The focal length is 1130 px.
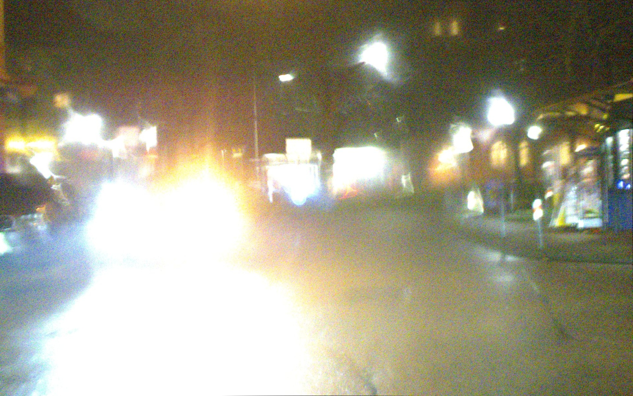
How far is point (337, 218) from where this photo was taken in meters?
46.7

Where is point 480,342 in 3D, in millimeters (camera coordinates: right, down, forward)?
(1420, 1264, 9678)

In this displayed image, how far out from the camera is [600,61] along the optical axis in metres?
28.9

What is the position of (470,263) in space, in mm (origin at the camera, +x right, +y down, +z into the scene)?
(2468, 1082, 17811)

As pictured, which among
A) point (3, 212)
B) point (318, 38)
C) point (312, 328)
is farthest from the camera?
point (318, 38)

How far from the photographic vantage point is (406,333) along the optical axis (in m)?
10.2

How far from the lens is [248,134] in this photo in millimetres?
46588

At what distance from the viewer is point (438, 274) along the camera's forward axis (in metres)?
16.5

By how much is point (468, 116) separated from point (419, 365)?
29.4 m

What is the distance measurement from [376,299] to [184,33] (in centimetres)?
3574

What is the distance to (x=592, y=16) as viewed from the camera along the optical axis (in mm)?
29159

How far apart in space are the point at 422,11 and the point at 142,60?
12.2 m

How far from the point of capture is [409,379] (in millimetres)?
8161

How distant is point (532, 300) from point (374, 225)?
34.0 m

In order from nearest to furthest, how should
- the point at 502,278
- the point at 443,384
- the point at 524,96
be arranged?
the point at 443,384 → the point at 502,278 → the point at 524,96

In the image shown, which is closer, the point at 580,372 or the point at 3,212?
the point at 580,372

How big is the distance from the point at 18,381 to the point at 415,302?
532 centimetres

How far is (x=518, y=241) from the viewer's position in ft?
66.7

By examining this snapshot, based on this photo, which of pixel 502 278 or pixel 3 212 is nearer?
pixel 502 278

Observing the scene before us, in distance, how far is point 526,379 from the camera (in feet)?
27.1

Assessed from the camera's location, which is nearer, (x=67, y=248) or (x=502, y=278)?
(x=502, y=278)

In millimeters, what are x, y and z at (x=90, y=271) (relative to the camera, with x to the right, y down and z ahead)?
(-3725, 1284, 18766)

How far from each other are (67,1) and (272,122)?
1089 centimetres
